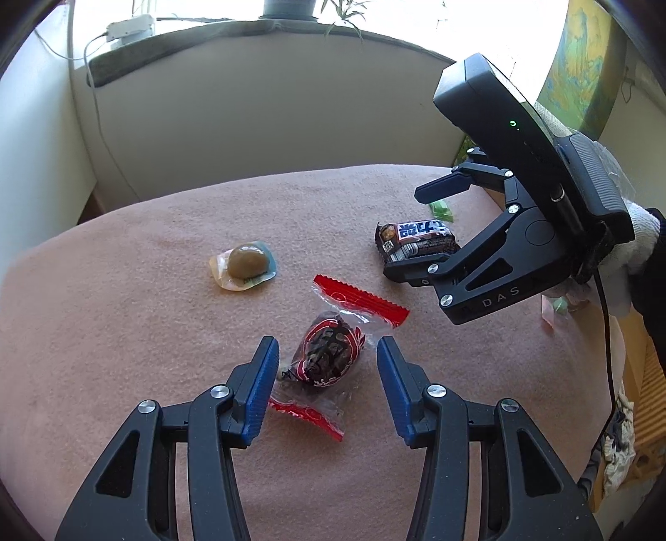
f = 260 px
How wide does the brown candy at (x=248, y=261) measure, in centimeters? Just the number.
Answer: 2.8
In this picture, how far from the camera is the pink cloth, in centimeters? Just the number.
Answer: 13.4
